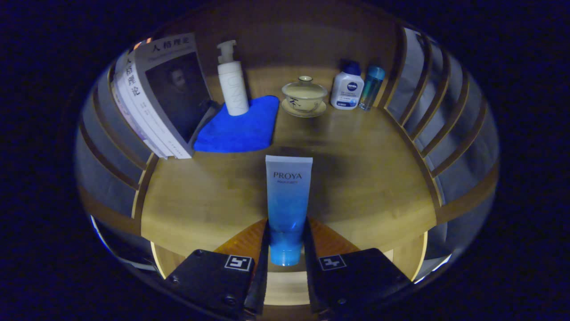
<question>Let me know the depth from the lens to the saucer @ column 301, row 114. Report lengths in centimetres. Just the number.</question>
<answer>24.3</answer>
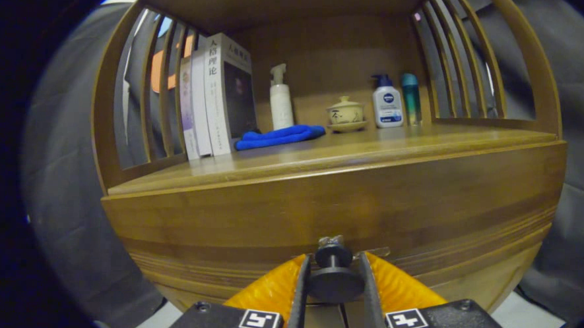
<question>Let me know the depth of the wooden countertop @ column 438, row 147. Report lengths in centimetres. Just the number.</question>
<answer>11.3</answer>
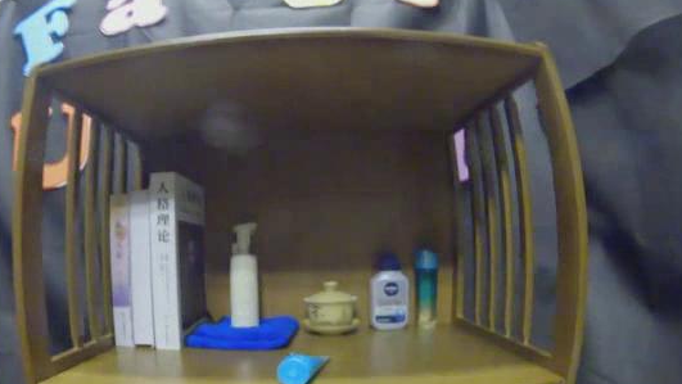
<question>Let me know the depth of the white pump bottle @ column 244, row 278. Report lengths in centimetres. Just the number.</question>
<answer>60.7</answer>
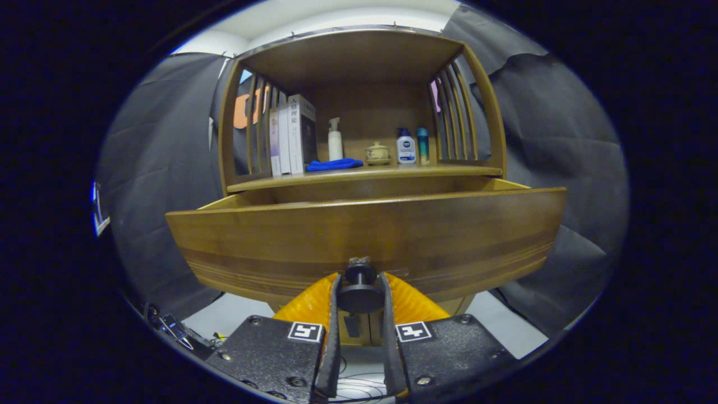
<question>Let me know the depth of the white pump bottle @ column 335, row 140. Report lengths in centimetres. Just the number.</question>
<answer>54.0</answer>
